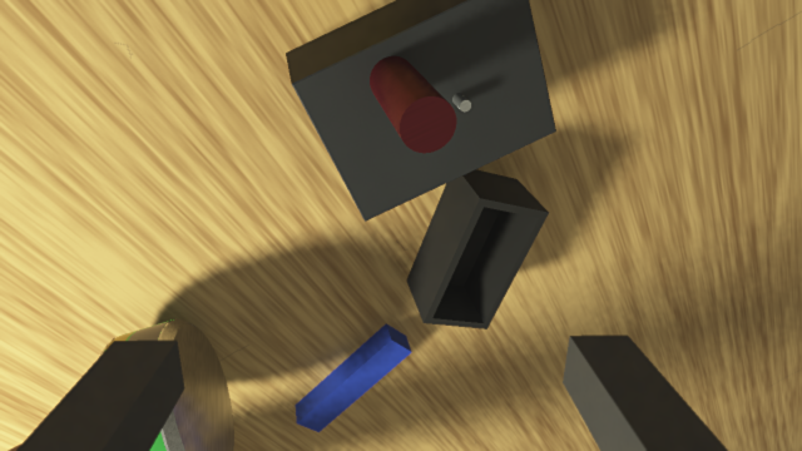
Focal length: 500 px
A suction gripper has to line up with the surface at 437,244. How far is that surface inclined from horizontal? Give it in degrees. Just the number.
90
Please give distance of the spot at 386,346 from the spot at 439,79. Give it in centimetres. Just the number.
17
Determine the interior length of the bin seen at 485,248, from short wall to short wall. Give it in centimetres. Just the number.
7
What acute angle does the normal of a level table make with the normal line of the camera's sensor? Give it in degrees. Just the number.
35
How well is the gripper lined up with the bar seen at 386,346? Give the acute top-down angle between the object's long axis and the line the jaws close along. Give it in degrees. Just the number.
45
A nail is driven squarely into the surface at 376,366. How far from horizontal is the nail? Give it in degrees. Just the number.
90
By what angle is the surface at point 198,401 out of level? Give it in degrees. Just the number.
90
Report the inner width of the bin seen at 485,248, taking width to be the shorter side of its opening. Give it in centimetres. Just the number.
3
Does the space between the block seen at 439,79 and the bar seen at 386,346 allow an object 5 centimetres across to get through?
yes
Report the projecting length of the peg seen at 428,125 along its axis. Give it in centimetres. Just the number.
5
